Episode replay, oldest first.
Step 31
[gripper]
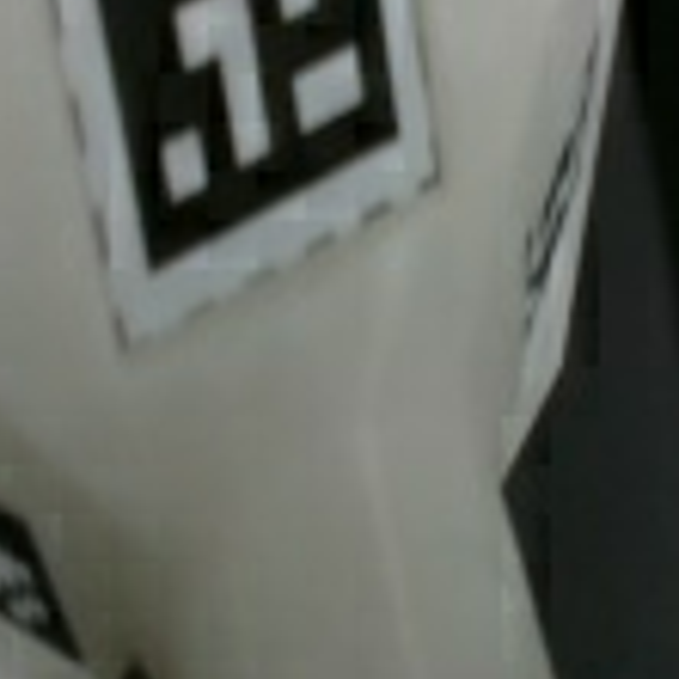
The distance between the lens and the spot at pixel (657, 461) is 21.6 cm.
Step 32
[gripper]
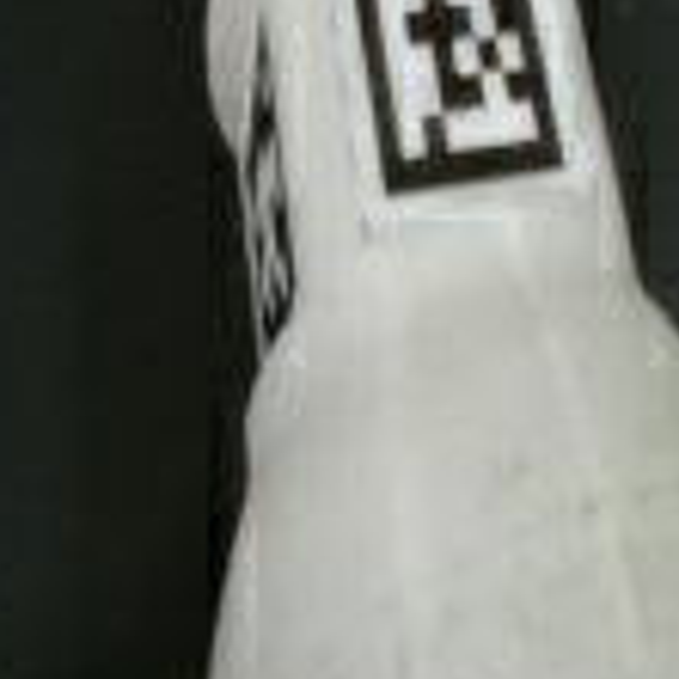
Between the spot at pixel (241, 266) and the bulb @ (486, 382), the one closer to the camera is the bulb @ (486, 382).
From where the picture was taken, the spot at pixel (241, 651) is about 8.5 cm away.
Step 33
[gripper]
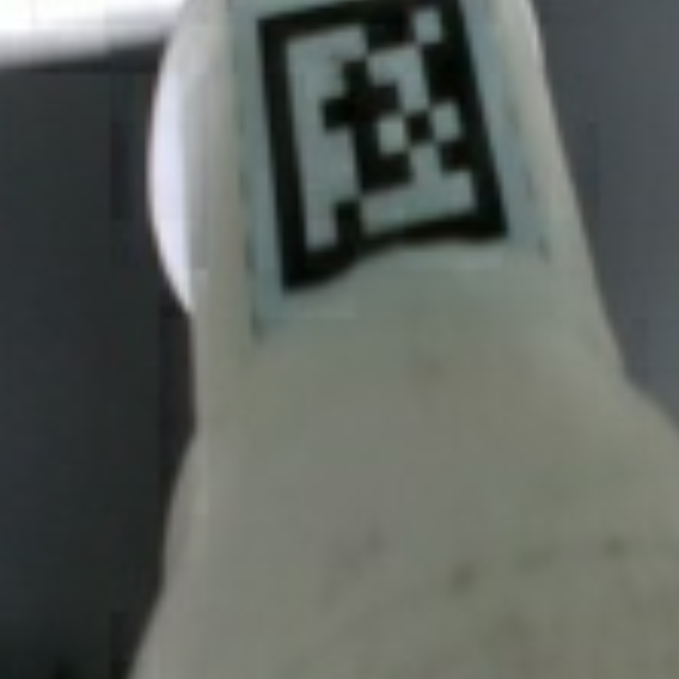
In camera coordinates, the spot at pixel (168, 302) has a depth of 31.1 cm.
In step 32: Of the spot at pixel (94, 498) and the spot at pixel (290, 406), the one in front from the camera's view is the spot at pixel (290, 406).
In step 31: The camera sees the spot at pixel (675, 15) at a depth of 21.1 cm.
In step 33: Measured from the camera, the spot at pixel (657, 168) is 30.9 cm away.
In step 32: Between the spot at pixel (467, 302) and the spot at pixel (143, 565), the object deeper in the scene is the spot at pixel (143, 565).
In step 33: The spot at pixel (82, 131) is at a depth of 27.9 cm.
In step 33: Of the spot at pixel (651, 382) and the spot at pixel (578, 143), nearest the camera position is the spot at pixel (578, 143).
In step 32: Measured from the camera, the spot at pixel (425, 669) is 7.4 cm away.
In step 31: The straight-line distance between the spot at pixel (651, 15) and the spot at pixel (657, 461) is 5.7 cm.
